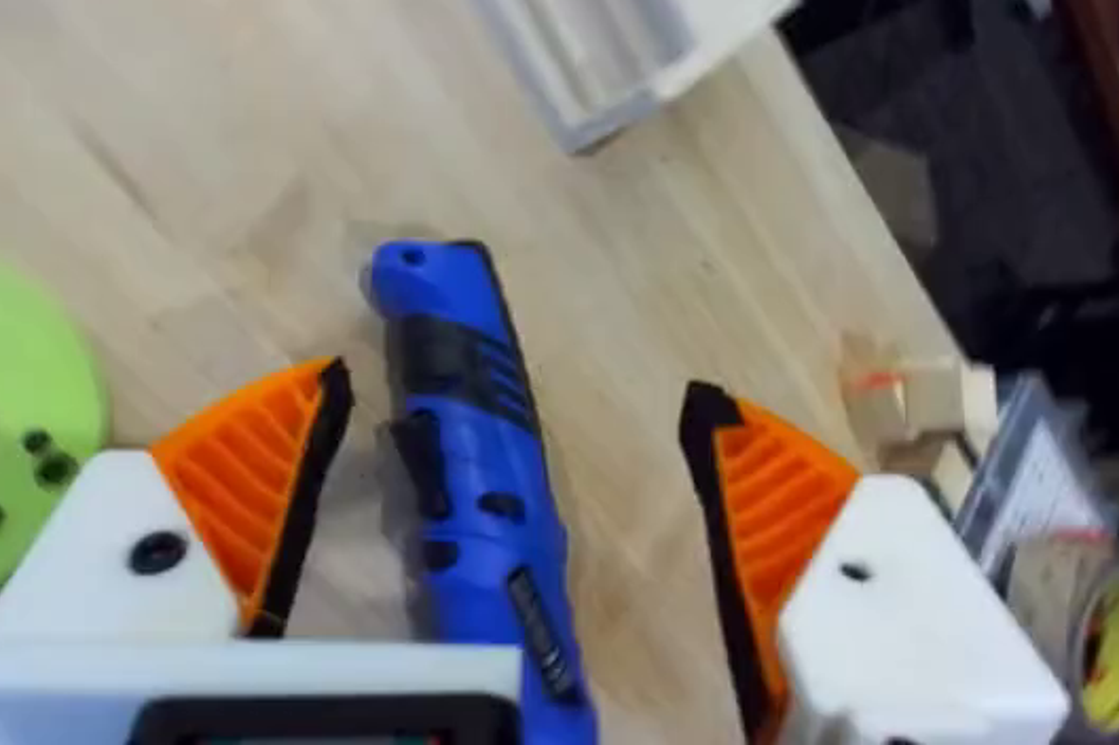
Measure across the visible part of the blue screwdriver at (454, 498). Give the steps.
Physical size ≈ 5.3 cm
Opposite edges: (402, 508), (548, 483)
Apparent size = sqrt((548 - 402)^2 + (508 - 483)^2) = 148 px
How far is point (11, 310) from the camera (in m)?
0.193
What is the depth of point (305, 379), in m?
0.189
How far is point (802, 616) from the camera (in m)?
0.132
